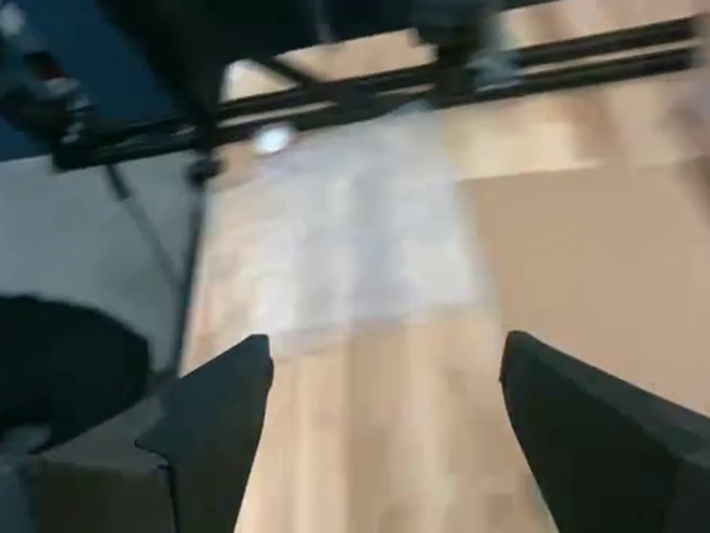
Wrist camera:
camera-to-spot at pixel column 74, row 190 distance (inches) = 75.5
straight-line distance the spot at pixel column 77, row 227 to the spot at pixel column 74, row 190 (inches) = 8.3
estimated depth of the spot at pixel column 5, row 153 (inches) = 85.4
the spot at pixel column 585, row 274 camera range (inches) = 20.9
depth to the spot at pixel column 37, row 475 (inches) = 1.4
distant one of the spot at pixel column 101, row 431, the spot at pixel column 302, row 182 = spot at pixel column 302, row 182
